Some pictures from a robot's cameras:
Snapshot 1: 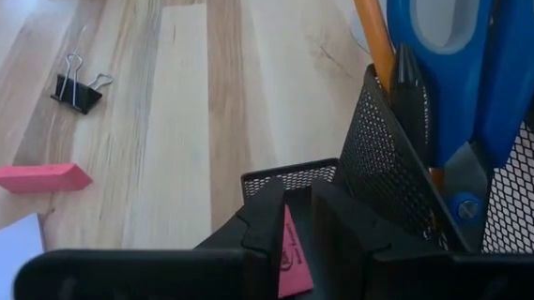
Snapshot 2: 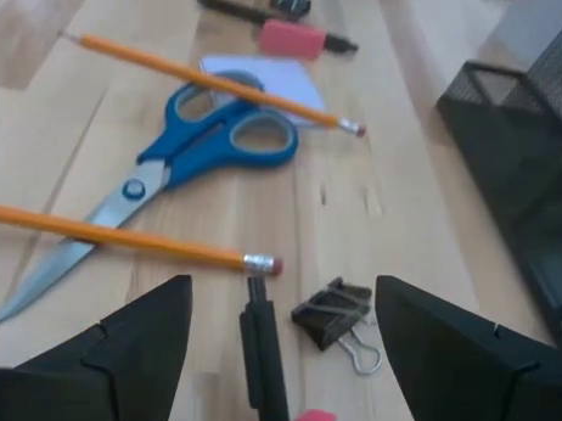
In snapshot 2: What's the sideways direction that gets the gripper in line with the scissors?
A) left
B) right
A)
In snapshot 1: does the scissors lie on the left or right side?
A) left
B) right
B)
